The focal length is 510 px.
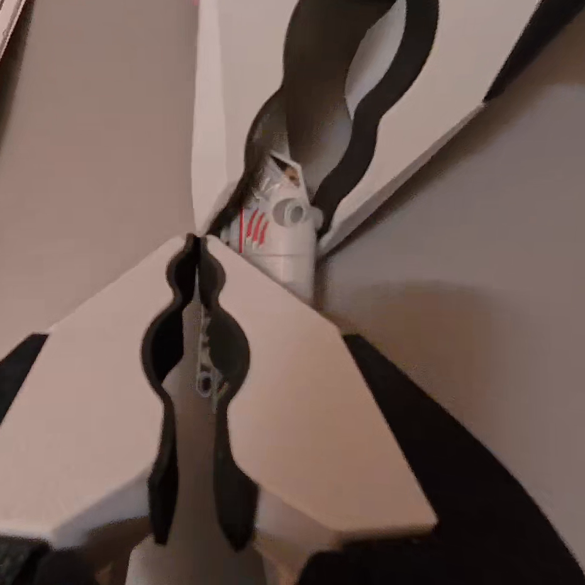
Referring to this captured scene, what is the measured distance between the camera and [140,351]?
8.9 centimetres

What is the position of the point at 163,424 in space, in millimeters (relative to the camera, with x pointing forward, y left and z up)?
(76, 20, -21)

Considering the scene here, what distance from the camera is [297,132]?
0.577ft

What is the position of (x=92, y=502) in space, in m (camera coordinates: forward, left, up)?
(0.063, 0.027, -0.028)

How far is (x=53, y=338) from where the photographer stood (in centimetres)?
8.9

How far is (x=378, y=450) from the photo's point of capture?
0.078 meters

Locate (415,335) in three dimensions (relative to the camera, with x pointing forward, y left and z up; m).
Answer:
(0.168, -0.036, -0.014)

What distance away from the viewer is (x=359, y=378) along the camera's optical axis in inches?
3.58

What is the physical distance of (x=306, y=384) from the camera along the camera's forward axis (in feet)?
0.288

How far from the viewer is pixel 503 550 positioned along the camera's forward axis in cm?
6.8

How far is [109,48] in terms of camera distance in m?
0.172

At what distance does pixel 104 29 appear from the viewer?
17.3 cm
